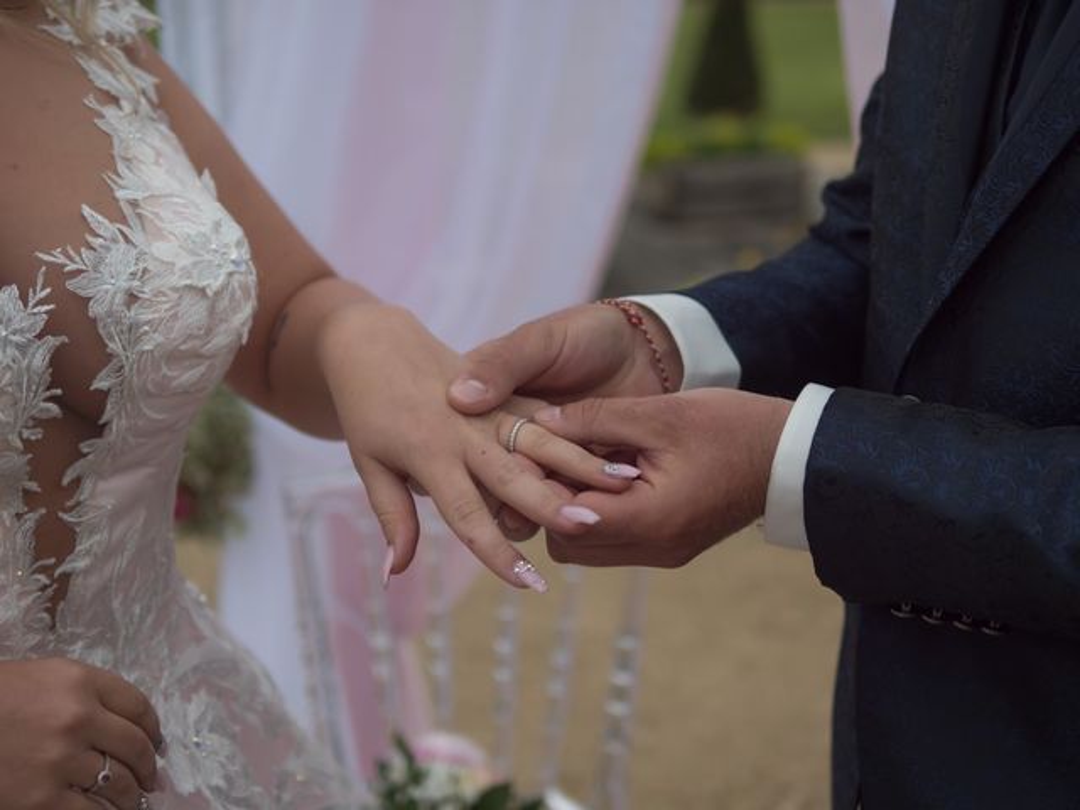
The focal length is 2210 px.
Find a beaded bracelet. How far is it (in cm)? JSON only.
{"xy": [648, 338], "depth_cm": 139.2}
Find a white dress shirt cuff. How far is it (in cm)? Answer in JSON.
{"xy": [793, 471], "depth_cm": 120.9}
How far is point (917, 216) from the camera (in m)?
1.275
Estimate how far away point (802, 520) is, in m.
1.215
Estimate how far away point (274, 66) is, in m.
1.992
